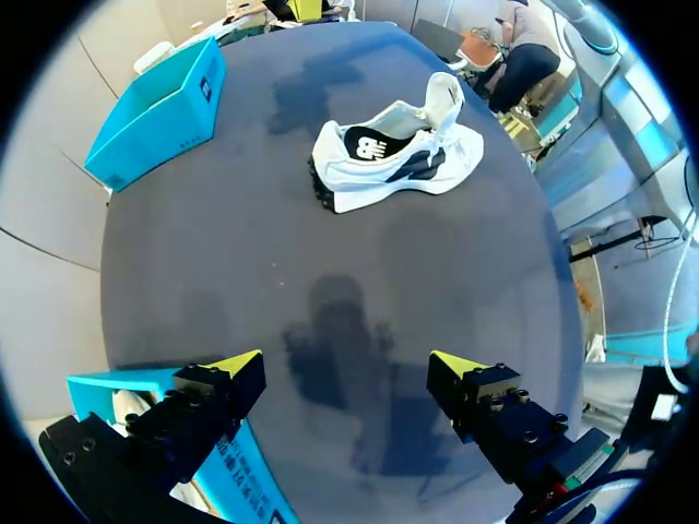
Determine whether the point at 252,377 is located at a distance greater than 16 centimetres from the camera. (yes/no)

no

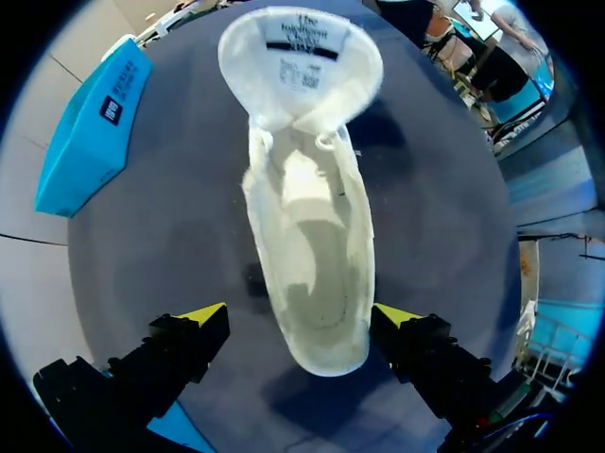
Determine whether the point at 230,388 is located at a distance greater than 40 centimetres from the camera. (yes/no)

no

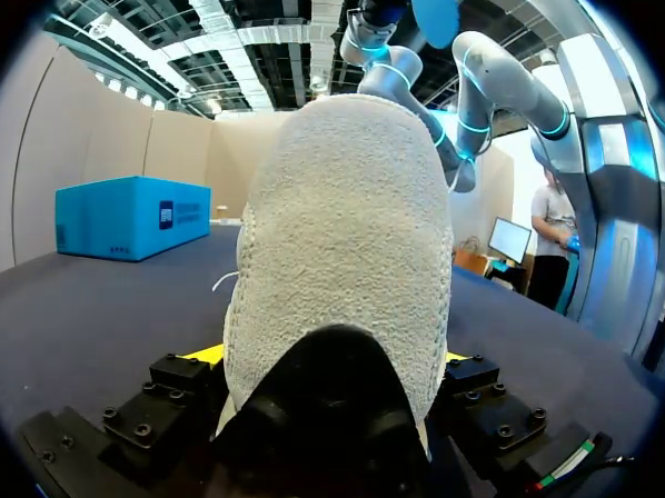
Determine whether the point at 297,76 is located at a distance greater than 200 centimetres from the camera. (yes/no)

yes

